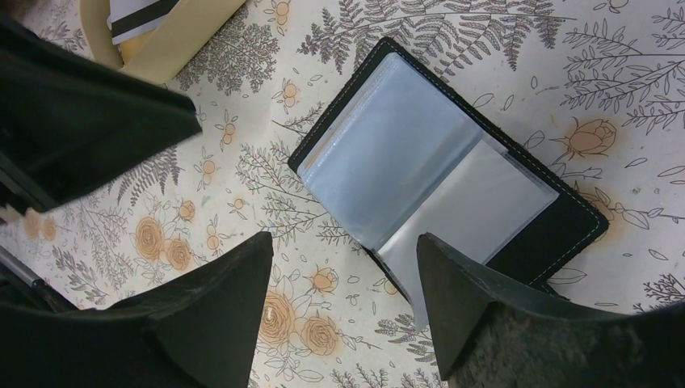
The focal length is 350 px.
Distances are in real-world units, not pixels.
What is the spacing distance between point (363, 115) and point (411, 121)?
0.097 ft

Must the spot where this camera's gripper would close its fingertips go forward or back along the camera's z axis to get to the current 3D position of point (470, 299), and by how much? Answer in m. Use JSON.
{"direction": "back", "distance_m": 0.063}

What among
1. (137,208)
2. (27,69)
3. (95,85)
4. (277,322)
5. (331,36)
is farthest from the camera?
(137,208)

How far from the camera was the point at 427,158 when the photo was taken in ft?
0.627

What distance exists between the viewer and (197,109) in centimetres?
28.5

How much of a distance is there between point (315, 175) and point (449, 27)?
11.6 centimetres

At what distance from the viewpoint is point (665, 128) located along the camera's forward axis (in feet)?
0.514

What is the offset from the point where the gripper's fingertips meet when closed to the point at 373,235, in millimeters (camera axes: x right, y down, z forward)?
(17, 4, 58)

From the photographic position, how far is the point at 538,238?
0.571 feet

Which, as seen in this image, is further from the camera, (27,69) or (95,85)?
(95,85)

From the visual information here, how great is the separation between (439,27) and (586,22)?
0.072 m

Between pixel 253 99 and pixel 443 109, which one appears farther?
pixel 253 99

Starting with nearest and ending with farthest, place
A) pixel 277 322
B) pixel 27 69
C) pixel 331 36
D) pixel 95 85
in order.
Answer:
pixel 27 69, pixel 95 85, pixel 331 36, pixel 277 322

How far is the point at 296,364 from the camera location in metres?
0.247

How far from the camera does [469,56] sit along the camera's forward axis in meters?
0.193

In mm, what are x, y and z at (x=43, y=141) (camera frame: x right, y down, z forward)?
(-142, -27, 162)

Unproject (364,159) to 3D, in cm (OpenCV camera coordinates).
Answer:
(1.1, -2.2, 20.5)

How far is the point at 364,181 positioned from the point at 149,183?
0.217m

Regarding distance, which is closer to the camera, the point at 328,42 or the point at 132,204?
the point at 328,42

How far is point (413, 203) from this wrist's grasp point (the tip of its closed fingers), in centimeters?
6.5

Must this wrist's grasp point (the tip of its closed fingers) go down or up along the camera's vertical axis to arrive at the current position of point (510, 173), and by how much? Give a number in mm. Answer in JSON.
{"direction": "up", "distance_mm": 30}

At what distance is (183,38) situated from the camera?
0.255 metres

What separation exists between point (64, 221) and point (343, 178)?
0.350m

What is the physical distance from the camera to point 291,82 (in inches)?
9.60

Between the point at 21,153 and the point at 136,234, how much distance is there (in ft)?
0.592

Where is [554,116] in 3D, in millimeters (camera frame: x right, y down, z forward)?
(106, -41, 175)

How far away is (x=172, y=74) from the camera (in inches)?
11.26
